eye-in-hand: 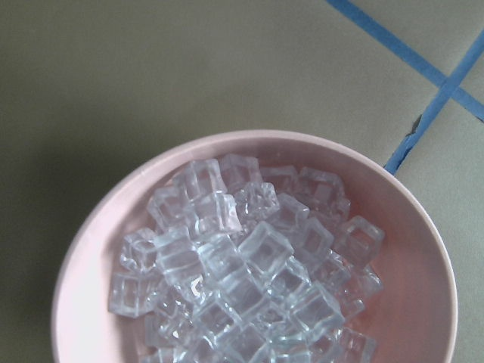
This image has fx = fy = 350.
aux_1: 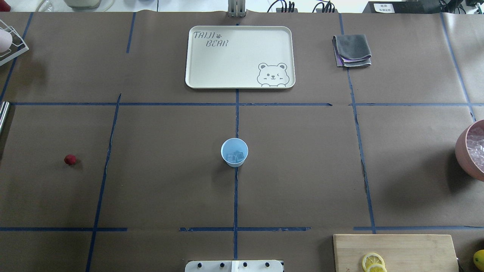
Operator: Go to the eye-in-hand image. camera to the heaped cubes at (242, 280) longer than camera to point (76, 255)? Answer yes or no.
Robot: Yes.
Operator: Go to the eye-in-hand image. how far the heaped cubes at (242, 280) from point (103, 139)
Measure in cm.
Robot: 14.3 centimetres.
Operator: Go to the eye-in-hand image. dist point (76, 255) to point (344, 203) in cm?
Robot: 15.6 centimetres.
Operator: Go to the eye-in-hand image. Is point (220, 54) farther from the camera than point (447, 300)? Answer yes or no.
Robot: Yes.
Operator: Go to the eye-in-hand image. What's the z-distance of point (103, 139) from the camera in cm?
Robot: 25.4 centimetres.
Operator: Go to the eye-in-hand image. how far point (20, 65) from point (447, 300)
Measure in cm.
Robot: 30.5 centimetres.
